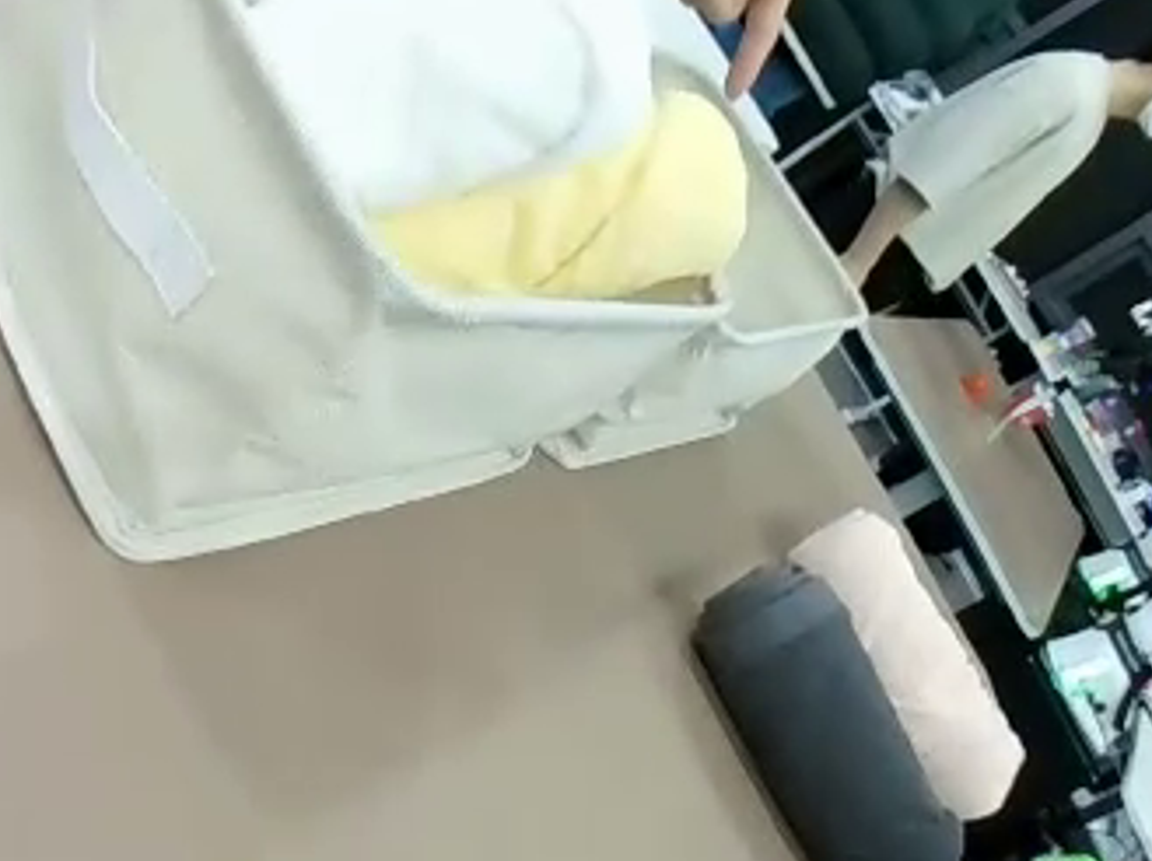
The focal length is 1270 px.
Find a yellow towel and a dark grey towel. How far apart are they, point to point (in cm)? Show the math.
Yellow towel: at (639, 215), depth ≈ 50.5 cm
Dark grey towel: at (786, 666), depth ≈ 64.1 cm
Offset in the image plane ≈ 20.9 cm
Depth offset = 64.1 - 50.5 = 13.6 cm
Distance = sqrt(offset in the image plane^2 + depth offset^2) = sqrt(20.9^2 + 13.6^2) = 24.9 cm
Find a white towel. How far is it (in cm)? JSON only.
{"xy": [477, 64], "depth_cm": 39.7}
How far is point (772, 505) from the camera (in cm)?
88.1
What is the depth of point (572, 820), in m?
0.510
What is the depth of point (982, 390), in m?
2.414
